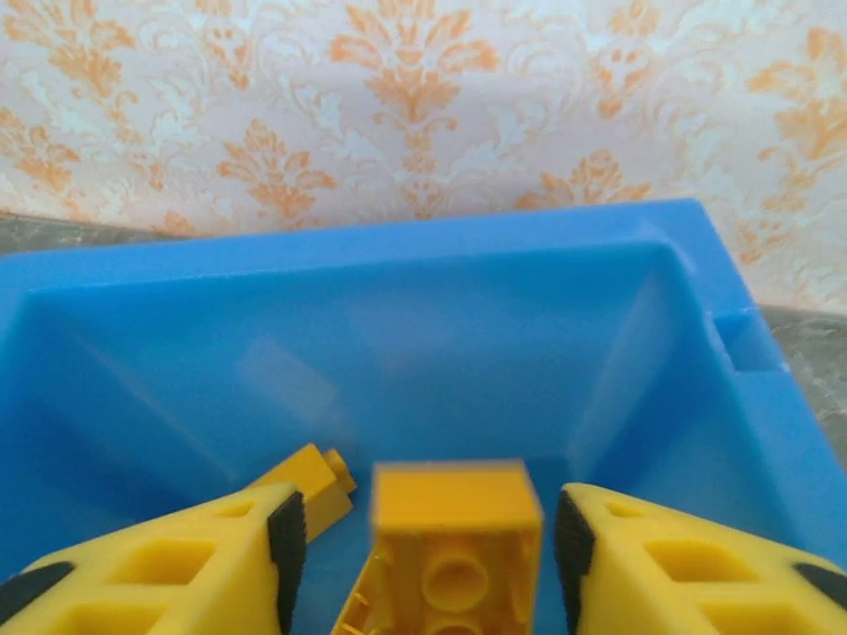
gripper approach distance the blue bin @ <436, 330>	39 millimeters
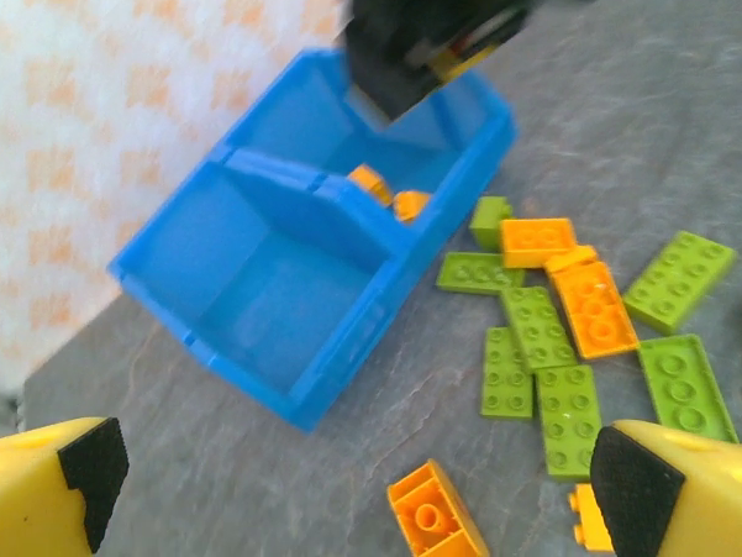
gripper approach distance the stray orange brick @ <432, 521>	114 millimeters
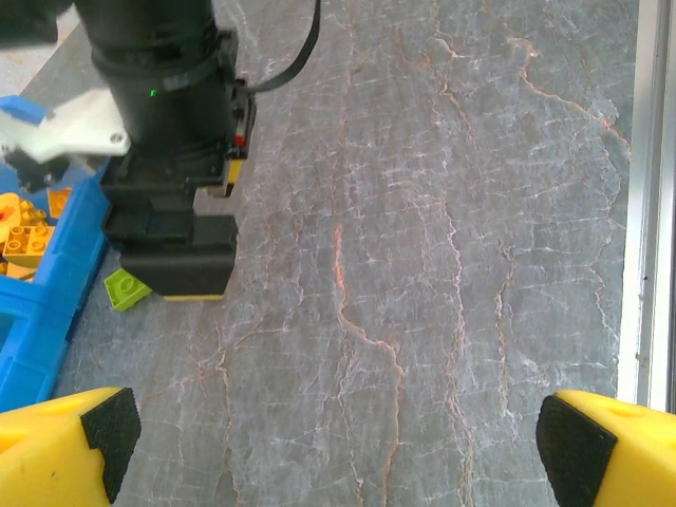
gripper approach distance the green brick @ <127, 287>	219 millimeters
